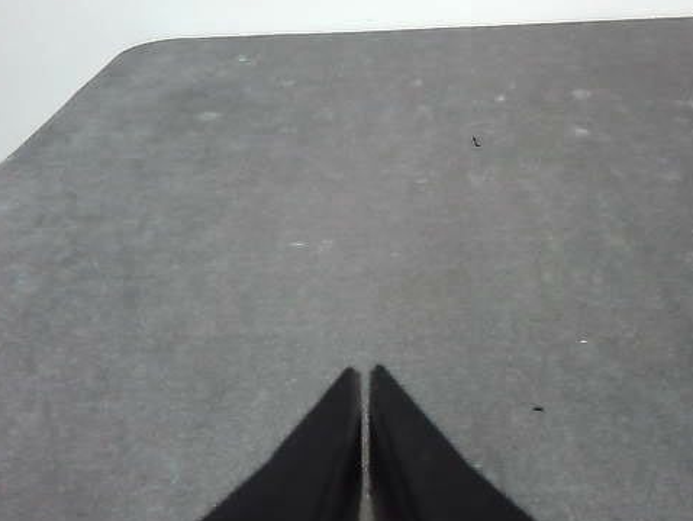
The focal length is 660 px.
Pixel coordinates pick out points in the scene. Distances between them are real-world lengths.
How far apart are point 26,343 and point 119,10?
47.5cm

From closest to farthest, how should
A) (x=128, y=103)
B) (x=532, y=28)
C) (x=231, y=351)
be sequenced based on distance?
(x=231, y=351)
(x=128, y=103)
(x=532, y=28)

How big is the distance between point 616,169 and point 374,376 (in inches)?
13.85

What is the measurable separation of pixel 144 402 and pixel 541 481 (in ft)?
0.533

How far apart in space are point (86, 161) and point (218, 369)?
251 mm

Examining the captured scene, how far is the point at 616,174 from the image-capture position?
1.350 ft

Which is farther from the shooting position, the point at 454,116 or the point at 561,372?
the point at 454,116

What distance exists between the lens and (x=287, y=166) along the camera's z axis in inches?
17.79

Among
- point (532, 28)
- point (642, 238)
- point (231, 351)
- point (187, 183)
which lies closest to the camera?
point (231, 351)

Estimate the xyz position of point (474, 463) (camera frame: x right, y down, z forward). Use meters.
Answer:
(0.048, 0.075, 0.247)

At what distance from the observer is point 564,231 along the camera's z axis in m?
0.365

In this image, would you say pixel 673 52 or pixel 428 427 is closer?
pixel 428 427

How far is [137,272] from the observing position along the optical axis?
361 millimetres

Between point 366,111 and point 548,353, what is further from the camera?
point 366,111

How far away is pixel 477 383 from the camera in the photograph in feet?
0.914

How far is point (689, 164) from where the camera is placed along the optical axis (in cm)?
41.6

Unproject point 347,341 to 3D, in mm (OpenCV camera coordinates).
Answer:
(0, 37, 304)

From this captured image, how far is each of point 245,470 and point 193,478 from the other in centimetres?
1.9

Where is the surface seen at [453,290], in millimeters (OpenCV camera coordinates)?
(54, 15, 330)

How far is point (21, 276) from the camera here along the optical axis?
0.365 meters

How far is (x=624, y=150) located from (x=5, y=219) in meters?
0.403

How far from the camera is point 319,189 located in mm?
422

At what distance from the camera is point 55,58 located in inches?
27.95
